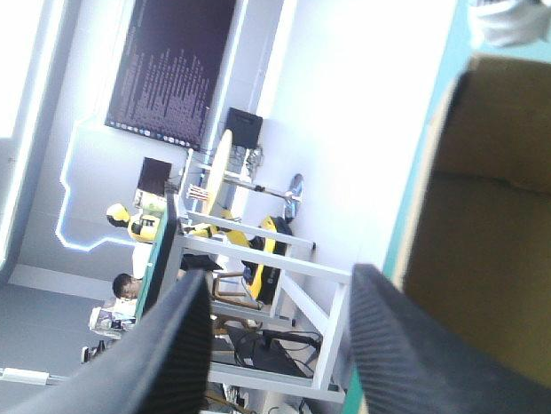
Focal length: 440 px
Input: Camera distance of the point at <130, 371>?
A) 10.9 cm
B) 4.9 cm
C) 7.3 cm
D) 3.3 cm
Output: C
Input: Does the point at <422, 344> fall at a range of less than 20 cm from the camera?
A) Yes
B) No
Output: A
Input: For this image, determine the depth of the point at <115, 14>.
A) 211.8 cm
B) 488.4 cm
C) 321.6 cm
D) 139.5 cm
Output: B
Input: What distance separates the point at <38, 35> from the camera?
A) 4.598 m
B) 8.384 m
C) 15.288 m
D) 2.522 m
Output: A
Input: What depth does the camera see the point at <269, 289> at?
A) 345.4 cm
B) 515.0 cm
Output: A
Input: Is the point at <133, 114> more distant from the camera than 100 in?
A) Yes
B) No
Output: A
